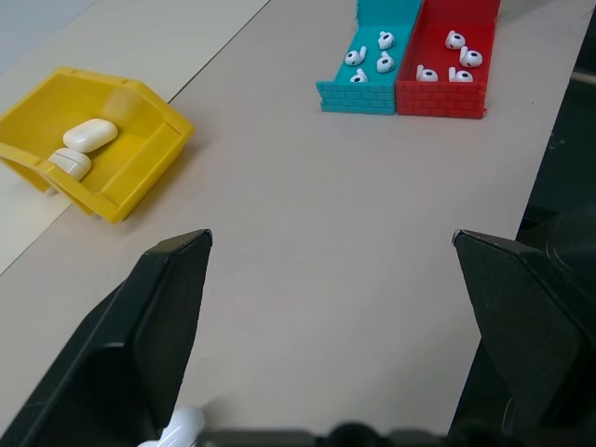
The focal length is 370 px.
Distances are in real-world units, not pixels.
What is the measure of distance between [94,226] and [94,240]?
1.6cm

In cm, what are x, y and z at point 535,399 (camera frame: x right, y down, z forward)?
(4.5, 3.3, 6.8)

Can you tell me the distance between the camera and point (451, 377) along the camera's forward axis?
200 mm

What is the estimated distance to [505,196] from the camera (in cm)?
25.6

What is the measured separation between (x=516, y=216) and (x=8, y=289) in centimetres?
41.3

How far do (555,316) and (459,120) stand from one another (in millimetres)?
275

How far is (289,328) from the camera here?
9.34 inches

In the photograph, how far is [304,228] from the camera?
10.95 inches

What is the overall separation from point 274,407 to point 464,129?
252 mm

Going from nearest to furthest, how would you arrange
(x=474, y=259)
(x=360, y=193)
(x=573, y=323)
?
1. (x=573, y=323)
2. (x=474, y=259)
3. (x=360, y=193)

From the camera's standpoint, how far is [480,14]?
1.172 ft

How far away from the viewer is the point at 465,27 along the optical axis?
0.37m

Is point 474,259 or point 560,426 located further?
point 474,259

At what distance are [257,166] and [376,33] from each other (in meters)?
0.21

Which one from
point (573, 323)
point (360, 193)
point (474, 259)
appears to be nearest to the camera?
point (573, 323)

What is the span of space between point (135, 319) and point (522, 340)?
0.07 meters

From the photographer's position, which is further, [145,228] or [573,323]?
[145,228]

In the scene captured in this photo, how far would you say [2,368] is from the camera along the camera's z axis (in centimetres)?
27.3

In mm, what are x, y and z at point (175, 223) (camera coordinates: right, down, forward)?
(-103, -2, 311)

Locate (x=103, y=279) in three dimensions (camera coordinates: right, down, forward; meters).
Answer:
(-0.158, 0.044, 0.296)

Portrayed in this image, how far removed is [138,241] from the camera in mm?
310

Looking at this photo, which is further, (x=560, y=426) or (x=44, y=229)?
(x=44, y=229)

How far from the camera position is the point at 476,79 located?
318mm
